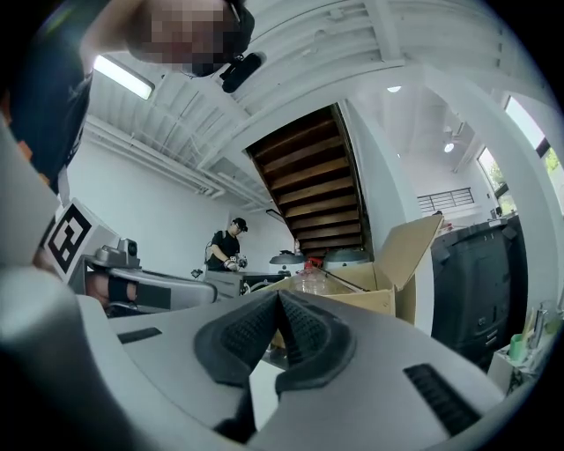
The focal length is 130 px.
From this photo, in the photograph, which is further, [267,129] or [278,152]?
[278,152]

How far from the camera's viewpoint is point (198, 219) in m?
2.297

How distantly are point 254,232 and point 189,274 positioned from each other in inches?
74.05

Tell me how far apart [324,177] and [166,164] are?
2375mm

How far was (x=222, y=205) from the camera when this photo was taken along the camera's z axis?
9.162 ft

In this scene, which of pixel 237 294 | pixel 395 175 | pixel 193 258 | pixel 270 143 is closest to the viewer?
pixel 395 175

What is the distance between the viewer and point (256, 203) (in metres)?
3.007

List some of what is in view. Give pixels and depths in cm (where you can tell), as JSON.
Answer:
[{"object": "dark wooden staircase", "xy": [308, 181], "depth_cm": 183.5}, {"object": "lit strip light", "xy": [124, 78]}]

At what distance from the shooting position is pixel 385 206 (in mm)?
860

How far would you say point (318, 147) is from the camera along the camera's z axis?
58.66 inches

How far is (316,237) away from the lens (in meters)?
2.373

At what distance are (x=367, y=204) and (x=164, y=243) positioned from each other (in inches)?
134.10

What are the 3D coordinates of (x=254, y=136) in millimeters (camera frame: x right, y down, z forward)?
(-323, -1050, 1408)

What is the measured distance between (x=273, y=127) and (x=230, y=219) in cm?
217.7

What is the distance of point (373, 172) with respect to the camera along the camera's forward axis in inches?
40.37

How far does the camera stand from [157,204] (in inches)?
66.52

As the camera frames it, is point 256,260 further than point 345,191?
Yes

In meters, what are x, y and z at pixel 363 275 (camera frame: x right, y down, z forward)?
(0.546, 0.342, 0.772)
